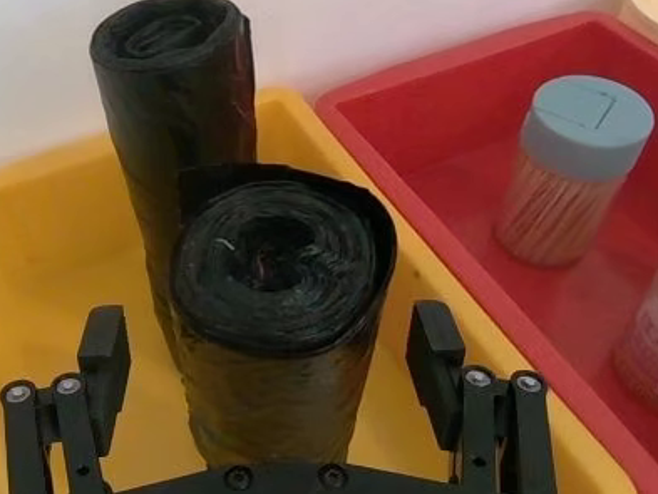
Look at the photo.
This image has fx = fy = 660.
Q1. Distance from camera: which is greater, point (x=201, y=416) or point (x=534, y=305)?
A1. Point (x=534, y=305) is deeper.

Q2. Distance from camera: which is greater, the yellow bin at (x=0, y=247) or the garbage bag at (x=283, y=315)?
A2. The yellow bin is deeper.

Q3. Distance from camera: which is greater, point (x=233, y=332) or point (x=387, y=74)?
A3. Point (x=387, y=74) is deeper.

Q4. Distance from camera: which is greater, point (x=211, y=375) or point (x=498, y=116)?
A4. Point (x=498, y=116) is deeper.

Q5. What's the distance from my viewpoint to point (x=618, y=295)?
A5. Estimated at 0.351 m.

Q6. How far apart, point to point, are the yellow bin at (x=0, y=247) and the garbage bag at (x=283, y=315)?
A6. Best guess: 0.232 m.

